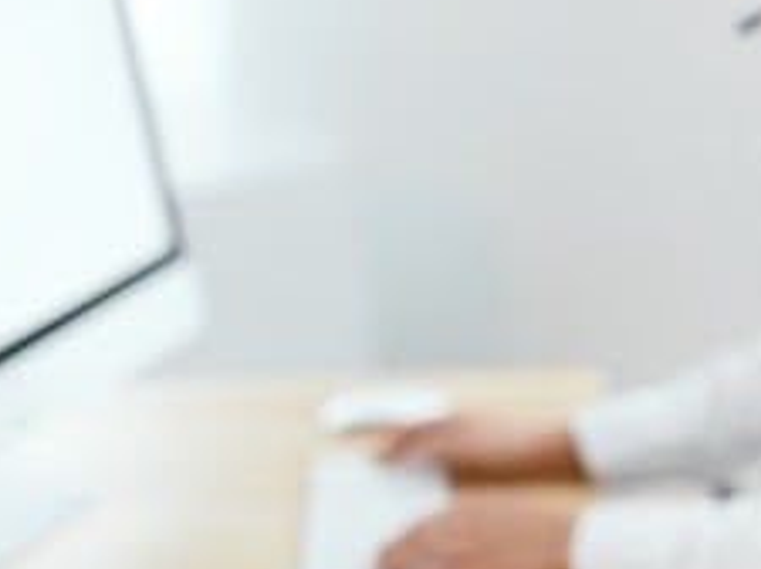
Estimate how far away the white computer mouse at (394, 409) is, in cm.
173.3
